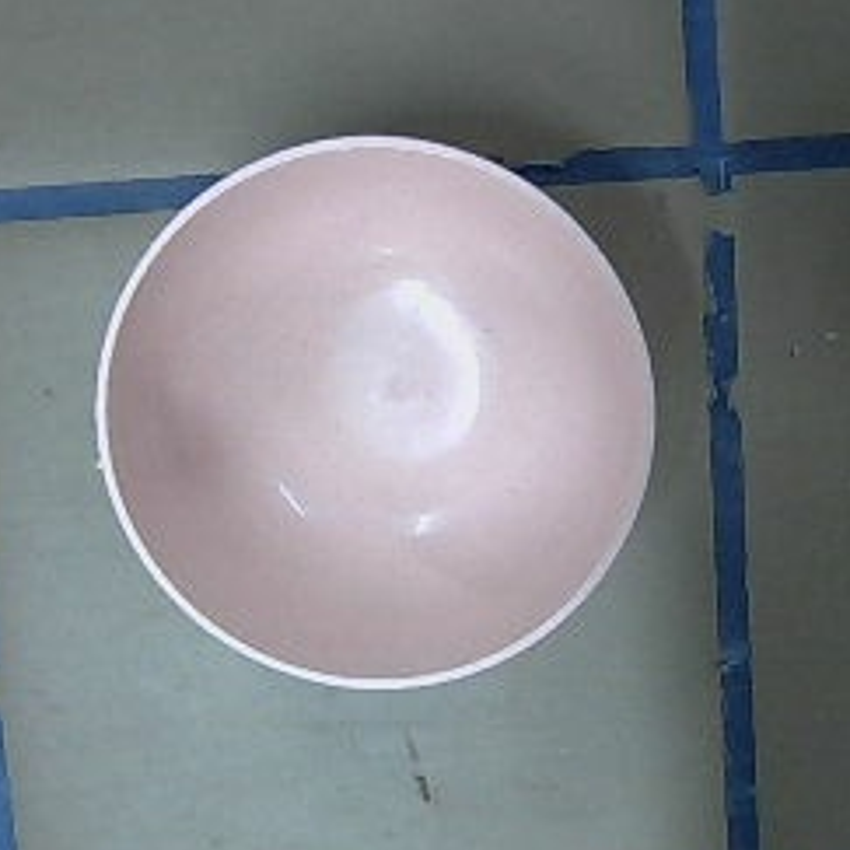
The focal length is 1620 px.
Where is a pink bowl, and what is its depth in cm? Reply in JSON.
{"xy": [379, 390], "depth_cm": 49.1}
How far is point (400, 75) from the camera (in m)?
0.48
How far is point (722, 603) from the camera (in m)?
0.51
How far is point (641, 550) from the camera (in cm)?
50.5
